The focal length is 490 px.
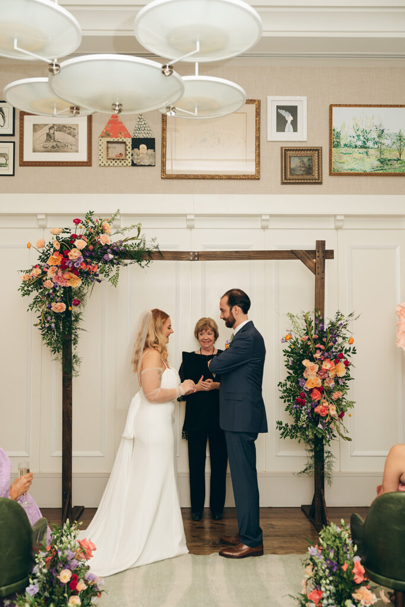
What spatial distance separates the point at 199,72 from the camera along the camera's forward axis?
4652mm

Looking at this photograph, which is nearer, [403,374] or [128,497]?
[128,497]

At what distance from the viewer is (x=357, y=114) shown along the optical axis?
15.3 ft

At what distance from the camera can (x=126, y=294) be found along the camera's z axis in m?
4.63

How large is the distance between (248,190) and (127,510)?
2.92 meters

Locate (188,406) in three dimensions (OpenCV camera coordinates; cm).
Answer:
(-12, 90, 430)

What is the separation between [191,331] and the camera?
15.1 feet

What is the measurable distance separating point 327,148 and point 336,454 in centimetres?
285

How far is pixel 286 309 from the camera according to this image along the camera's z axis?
4.63 metres

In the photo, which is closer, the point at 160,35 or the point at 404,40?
the point at 160,35

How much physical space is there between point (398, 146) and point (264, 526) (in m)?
3.61

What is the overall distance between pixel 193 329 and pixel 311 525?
1.93m

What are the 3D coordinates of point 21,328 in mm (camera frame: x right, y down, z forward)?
(-1689, 230, 4621)

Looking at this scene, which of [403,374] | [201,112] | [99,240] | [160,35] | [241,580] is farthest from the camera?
[403,374]

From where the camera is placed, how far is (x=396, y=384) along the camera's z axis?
15.2ft

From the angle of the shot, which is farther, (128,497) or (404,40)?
(404,40)

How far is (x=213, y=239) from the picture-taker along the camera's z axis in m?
4.66

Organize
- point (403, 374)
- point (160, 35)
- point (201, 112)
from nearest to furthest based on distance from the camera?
point (160, 35), point (201, 112), point (403, 374)

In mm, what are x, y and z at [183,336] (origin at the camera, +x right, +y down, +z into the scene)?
(-176, 305, 4586)

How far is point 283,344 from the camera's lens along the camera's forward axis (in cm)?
459

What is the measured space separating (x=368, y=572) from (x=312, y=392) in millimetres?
1584

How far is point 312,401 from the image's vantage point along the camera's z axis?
3.84 m

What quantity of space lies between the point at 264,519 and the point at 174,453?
1.15 m
